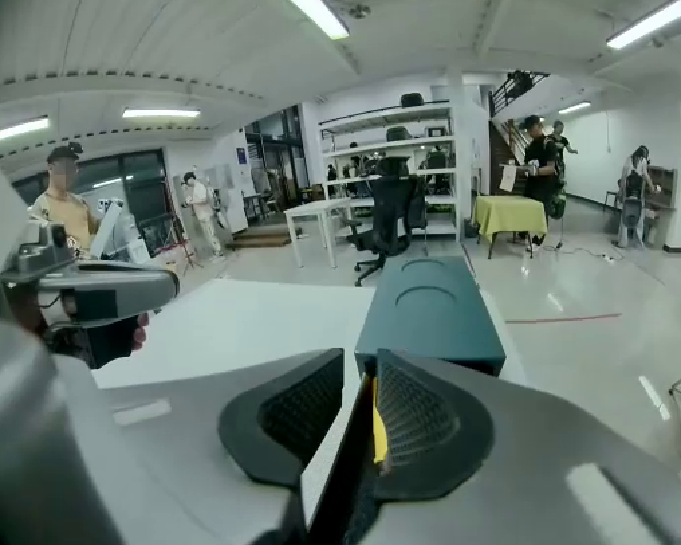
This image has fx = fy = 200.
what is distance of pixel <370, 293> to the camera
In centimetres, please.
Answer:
I'd say 42.1 centimetres.
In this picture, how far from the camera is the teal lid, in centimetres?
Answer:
Its depth is about 24.2 centimetres.
